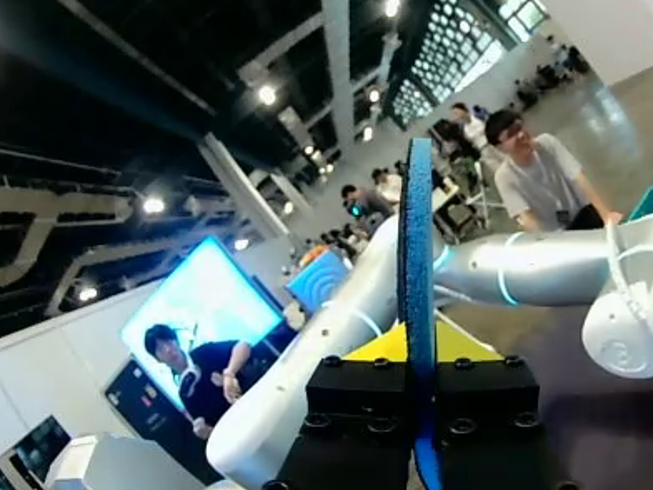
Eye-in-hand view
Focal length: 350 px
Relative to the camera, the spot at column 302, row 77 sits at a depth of 6.73 meters.
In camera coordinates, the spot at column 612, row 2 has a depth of 2.86 meters.
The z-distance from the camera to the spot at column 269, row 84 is 6.23 meters.
